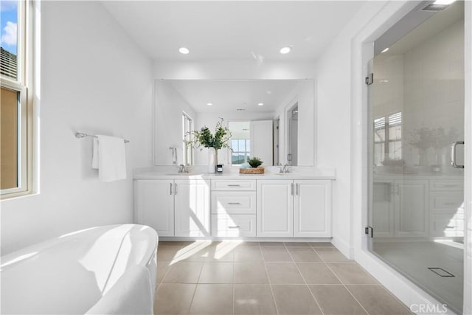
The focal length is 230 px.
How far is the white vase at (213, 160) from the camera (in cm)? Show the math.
Edge pixels: (212, 147), (213, 173)
Physical size ~ 36.1 cm
Apparent size = sqrt((213 - 212)**2 + (173 - 147)**2) = 26 px
Depth = focal length * physical size / apparent size = 230 * 36.1 / 26 = 319.3 cm
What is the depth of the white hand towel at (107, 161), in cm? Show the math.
Edge pixels: (109, 135), (109, 181)
Physical size ~ 39.7 cm
Apparent size = 181 - 135 = 46 px
Depth = focal length * physical size / apparent size = 230 * 39.7 / 46 = 198.5 cm
